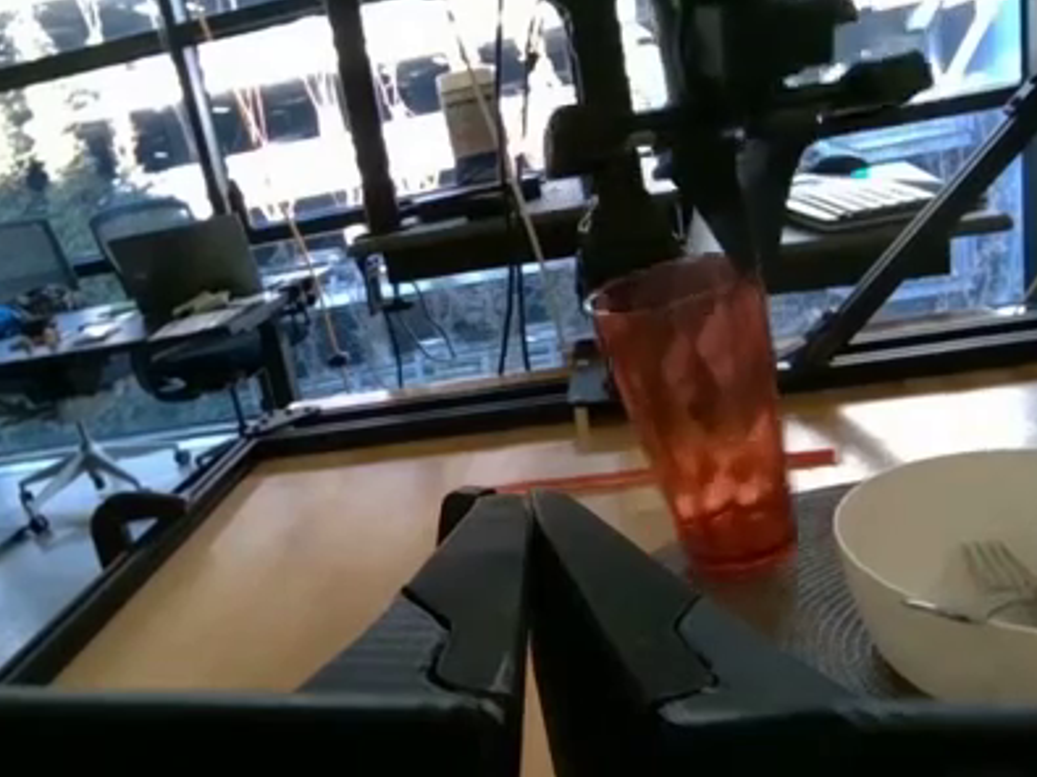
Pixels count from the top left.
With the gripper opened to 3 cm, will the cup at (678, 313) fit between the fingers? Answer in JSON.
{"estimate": false}
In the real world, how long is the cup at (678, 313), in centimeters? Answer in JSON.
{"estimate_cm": 17.6}
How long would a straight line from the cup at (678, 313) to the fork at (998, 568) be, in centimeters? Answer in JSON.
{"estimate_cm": 19.9}
